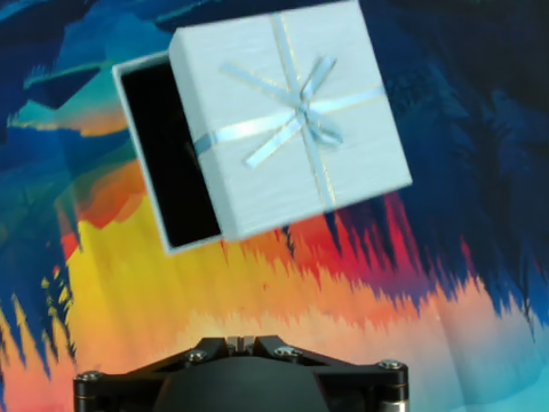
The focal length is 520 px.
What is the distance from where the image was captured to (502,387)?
47.4 cm

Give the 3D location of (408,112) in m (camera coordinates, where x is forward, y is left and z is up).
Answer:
(0.476, -0.121, 0.084)

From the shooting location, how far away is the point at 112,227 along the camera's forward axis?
447mm

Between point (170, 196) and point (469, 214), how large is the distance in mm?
269

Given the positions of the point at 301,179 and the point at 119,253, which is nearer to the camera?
the point at 301,179

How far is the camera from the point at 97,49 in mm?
451

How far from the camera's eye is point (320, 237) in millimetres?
465

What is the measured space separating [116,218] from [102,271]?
0.049 m

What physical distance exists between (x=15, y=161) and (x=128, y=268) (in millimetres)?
135

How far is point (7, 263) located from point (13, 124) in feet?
0.400

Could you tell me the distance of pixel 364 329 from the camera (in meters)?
0.466

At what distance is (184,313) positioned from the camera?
0.451m

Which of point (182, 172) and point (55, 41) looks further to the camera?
point (55, 41)

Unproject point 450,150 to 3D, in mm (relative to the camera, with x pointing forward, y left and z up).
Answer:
(479, -158, 50)

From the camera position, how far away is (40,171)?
0.443m

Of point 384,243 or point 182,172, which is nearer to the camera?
point 182,172

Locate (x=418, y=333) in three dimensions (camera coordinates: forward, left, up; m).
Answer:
(0.470, -0.128, -0.114)

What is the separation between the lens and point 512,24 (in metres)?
0.488

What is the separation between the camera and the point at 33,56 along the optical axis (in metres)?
0.446

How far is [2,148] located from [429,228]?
0.384 m

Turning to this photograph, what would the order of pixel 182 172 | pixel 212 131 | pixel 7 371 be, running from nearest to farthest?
pixel 212 131 < pixel 182 172 < pixel 7 371

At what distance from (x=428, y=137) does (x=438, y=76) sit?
57mm

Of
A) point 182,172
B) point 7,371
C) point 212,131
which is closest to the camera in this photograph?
point 212,131
